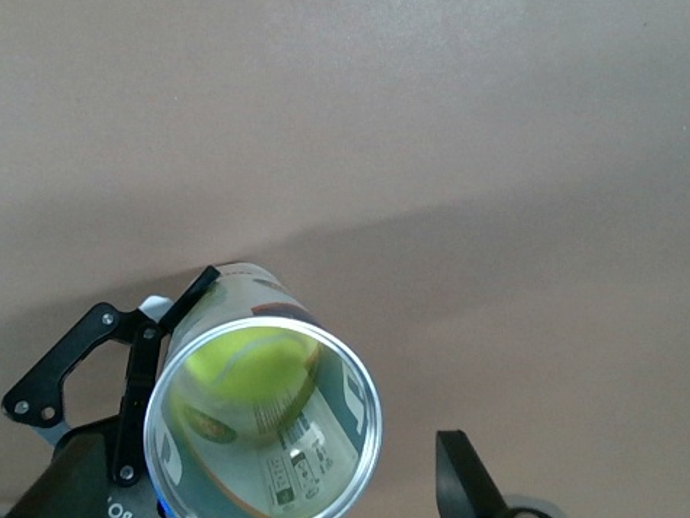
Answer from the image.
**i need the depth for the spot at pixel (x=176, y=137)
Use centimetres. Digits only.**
34.4

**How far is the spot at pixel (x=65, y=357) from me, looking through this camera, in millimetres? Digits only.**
257

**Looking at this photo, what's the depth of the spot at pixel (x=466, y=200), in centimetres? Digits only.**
38.9

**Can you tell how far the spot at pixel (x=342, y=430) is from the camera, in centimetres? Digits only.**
21.9

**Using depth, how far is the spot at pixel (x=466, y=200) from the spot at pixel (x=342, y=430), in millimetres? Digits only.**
217

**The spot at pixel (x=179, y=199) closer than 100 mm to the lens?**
No

